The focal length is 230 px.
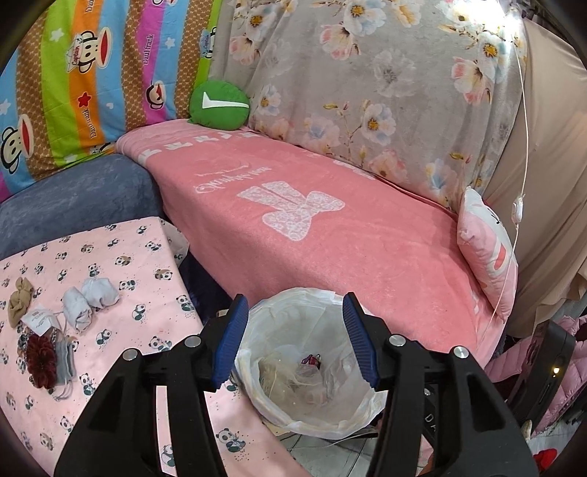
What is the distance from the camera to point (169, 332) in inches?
11.18

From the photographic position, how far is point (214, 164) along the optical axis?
68.4 centimetres

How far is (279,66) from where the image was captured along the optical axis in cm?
88.2

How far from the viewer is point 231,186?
59.0cm

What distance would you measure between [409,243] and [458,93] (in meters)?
0.654

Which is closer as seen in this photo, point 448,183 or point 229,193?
point 229,193

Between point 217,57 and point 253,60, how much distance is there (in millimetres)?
230

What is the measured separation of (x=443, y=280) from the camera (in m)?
0.474

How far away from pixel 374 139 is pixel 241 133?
0.688m

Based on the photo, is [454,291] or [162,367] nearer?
[162,367]

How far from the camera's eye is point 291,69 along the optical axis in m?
0.862

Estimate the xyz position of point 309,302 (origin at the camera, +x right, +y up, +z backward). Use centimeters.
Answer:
(2.8, -11.7, -40.2)

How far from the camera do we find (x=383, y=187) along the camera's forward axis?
86.1 cm

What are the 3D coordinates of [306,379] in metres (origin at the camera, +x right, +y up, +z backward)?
(0.028, -0.313, -0.432)

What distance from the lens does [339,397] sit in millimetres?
385

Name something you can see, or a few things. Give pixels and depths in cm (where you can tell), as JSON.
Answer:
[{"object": "pink panda-print tabletop", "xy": [121, 279], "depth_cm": 32.4}, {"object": "pink sofa blanket", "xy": [330, 235], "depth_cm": 52.2}, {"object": "white-lined trash bin", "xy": [312, 370], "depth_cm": 45.3}, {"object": "dark red scrunchie", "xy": [39, 354]}]

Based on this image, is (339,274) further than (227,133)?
No

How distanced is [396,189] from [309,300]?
2.448 ft
